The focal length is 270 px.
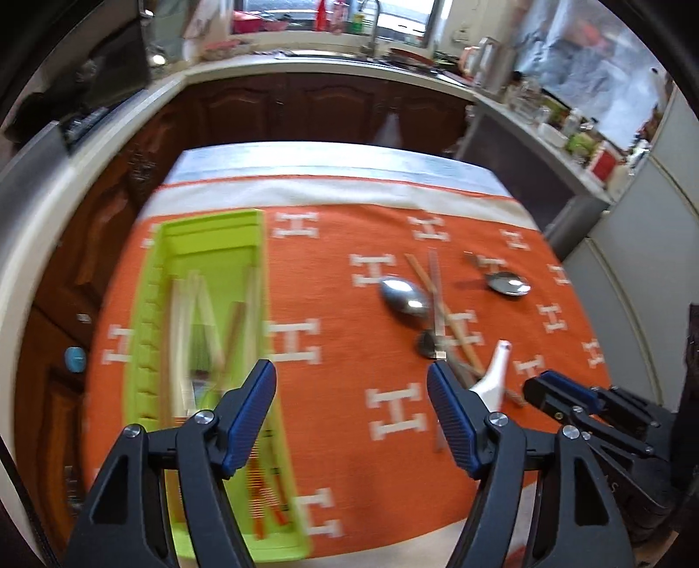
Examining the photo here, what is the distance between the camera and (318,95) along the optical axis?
73.8cm

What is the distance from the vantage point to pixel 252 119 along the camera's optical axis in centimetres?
74.8

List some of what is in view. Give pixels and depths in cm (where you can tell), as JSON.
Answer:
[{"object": "lime-green utensil tray", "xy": [210, 219], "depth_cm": 24.6}, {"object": "dark metal soup spoon", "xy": [509, 284], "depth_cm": 31.3}, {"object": "large metal spoon", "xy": [404, 297], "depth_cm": 26.4}, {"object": "white ceramic spoon", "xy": [492, 376], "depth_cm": 22.8}, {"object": "crowded counter", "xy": [306, 66]}]

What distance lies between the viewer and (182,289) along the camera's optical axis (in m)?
0.240

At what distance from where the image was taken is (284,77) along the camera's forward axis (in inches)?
25.49

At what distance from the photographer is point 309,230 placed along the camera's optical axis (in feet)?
1.027

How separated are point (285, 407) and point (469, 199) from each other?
0.436m

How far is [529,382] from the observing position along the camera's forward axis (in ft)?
0.482

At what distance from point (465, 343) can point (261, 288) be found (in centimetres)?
20.7

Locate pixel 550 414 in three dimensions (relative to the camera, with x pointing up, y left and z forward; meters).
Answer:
(-0.076, -0.130, 0.123)

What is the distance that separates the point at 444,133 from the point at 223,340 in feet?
3.799

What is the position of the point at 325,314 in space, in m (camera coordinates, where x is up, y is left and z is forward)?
(-0.017, 0.022, 0.257)

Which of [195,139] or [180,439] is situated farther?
[195,139]

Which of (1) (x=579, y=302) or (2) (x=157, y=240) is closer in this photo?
(2) (x=157, y=240)

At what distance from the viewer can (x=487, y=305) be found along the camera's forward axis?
0.296 meters

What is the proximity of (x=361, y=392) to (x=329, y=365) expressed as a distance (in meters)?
0.037

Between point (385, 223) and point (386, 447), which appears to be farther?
point (385, 223)

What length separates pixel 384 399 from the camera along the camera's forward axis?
220 millimetres
